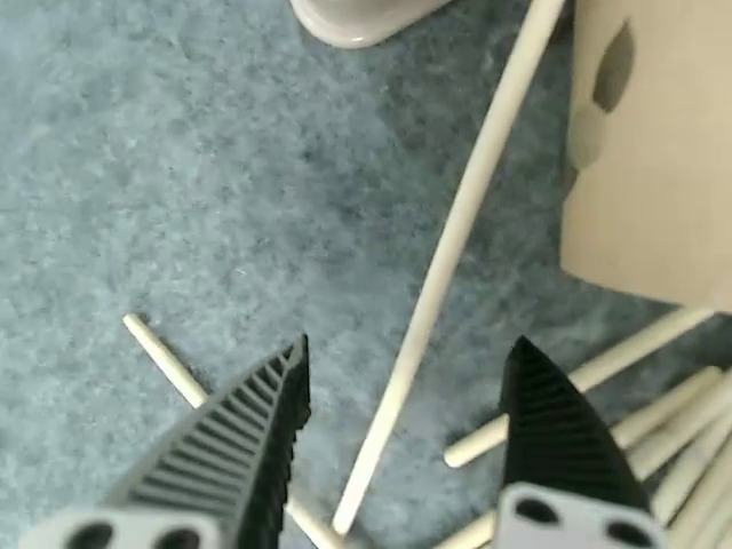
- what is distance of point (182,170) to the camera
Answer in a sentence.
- Seen from the camera, point (182,170) lies at a depth of 13.7 centimetres.
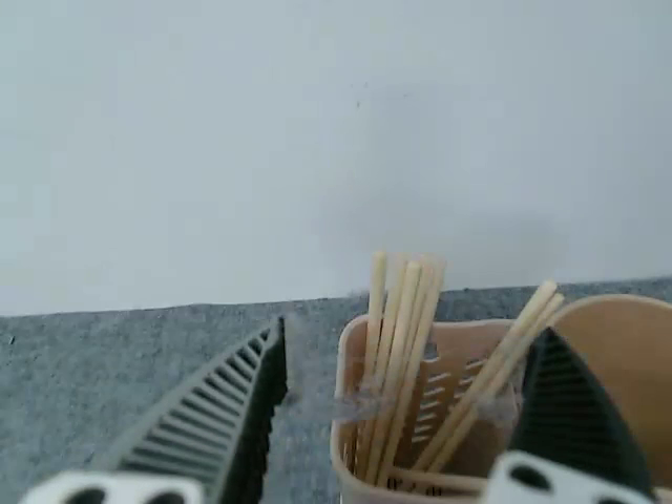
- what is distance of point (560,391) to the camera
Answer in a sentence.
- Seen from the camera, point (560,391) lies at a depth of 9.4 centimetres.
